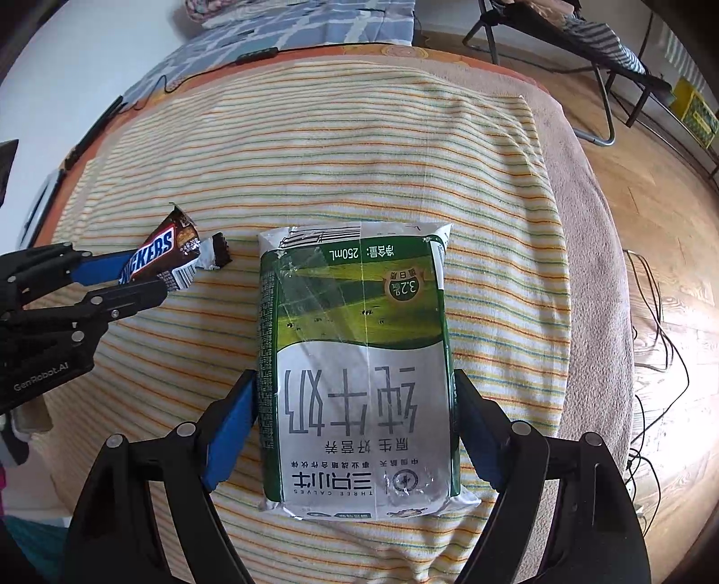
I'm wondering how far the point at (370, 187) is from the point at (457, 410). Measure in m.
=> 0.124 m
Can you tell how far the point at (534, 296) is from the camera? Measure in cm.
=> 12.8 cm
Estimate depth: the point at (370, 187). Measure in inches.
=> 5.9 in
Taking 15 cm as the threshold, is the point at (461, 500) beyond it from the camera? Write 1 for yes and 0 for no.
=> 0
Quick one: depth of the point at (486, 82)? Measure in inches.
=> 7.2 in
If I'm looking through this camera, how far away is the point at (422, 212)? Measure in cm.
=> 14.3 cm
